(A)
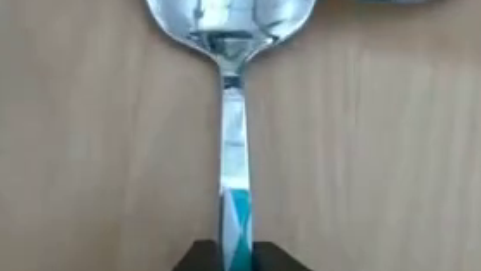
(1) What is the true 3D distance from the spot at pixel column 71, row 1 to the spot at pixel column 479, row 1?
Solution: roughly 9.1 cm
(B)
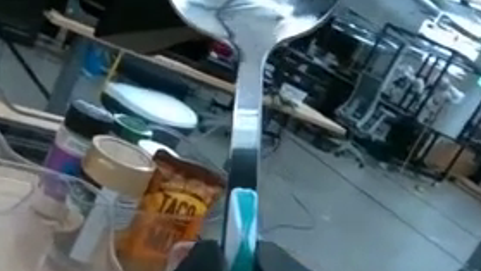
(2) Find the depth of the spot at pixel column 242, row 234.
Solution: I'd say 10.0 cm.
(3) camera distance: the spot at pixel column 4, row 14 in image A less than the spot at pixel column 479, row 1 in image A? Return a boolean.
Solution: true
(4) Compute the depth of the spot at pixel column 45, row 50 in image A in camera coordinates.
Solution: The depth is 11.1 cm.
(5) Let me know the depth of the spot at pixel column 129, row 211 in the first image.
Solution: Roughly 10.8 cm.
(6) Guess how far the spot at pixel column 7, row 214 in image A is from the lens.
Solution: It's 10.3 cm away.
